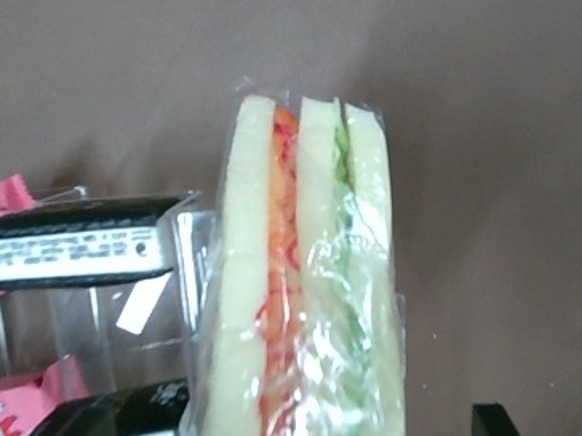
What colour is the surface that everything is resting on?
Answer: The surface is a greyish brown.
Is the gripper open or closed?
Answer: It can't be told from this view.
Required end-effector translation to the sandwich seen at <299, 376>? Measure in millimetres. Roughly is fine.
Answer: Go 0 millimetres right, 10 millimetres up and 2 millimetres back.
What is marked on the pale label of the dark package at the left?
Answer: It has rows of small dark printed characters.
